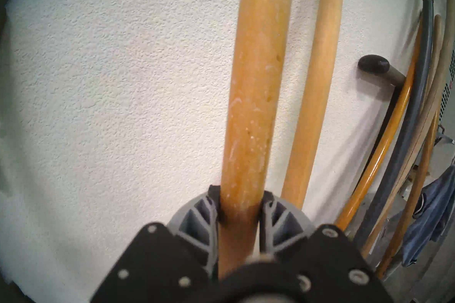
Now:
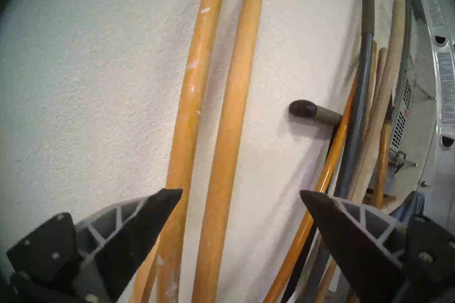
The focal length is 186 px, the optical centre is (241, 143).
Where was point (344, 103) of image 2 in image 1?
[406, 65]
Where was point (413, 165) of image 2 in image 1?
[450, 141]
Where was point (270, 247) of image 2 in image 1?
[318, 204]
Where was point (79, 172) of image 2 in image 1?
[163, 117]
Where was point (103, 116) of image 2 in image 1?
[190, 59]
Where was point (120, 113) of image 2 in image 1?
[206, 57]
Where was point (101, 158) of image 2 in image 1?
[185, 103]
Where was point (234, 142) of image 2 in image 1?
[324, 89]
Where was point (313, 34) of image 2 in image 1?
out of view
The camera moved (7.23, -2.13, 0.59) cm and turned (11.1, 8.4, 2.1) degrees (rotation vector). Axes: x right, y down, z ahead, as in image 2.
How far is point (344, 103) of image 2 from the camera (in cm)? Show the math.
In image 1: (406, 65)
Lens distortion: too large to triangulate
Estimated depth ≈ 53.0 cm
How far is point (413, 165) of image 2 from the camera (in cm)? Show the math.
In image 1: (450, 141)
Lens distortion: too large to triangulate
Estimated depth ≈ 192.1 cm
